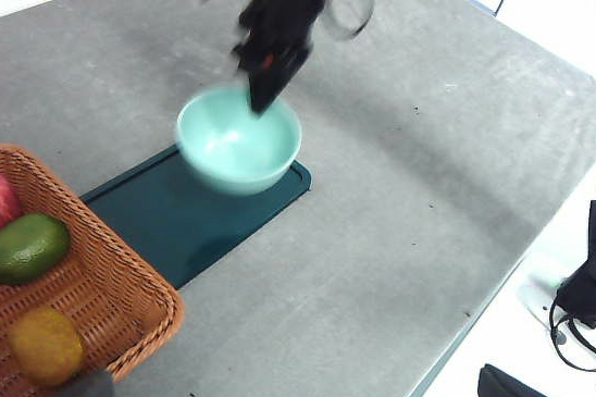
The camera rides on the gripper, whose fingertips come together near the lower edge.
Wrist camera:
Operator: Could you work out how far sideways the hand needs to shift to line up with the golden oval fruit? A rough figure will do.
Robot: Left by 21 centimeters
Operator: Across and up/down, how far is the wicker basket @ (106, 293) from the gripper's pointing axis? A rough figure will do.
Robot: Left by 19 centimeters / down by 13 centimeters
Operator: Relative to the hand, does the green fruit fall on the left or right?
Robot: Left
